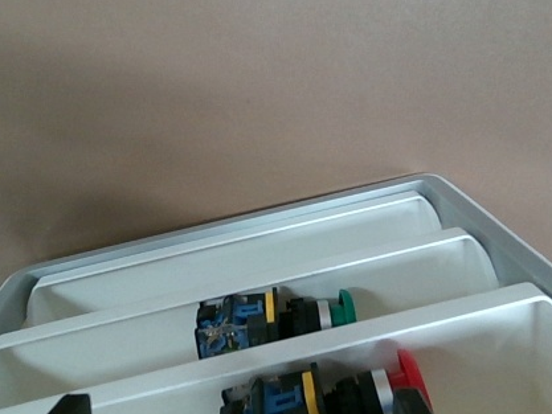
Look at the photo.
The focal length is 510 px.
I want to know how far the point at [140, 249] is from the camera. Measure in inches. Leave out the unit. 13.0
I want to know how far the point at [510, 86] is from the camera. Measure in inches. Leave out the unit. 12.7
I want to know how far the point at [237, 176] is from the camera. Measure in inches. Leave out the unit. 13.0
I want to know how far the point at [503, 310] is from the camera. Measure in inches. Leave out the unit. 7.9
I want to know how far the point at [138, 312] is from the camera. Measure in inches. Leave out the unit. 10.2
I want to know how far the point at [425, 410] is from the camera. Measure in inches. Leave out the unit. 5.2
